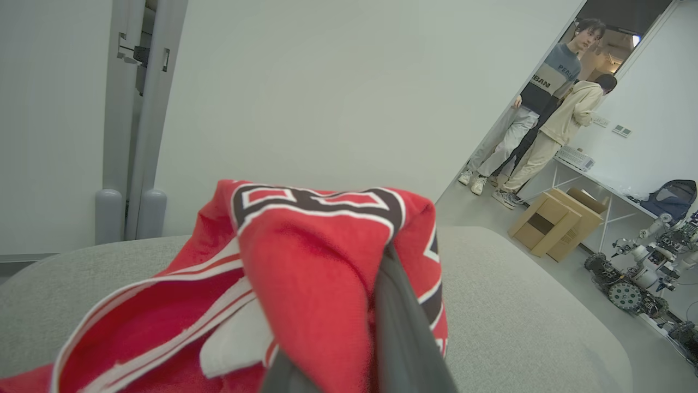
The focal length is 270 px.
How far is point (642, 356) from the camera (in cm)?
165.6
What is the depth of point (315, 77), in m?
0.528
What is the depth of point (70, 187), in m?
0.429
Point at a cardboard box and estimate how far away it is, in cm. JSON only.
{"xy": [548, 219], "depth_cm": 220.1}
